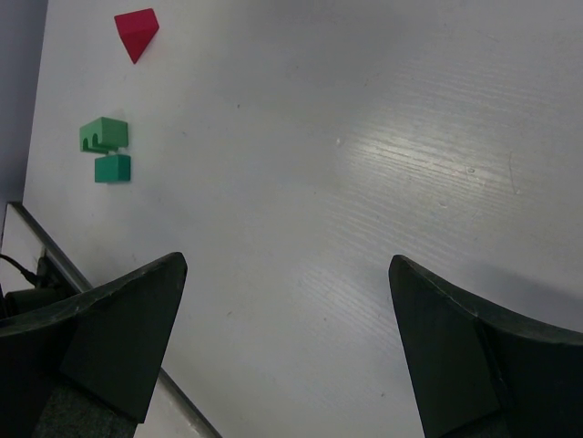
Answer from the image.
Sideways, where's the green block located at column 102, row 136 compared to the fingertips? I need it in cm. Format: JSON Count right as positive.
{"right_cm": -21.5}
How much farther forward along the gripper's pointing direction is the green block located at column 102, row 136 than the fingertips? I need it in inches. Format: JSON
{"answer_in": 9.4}
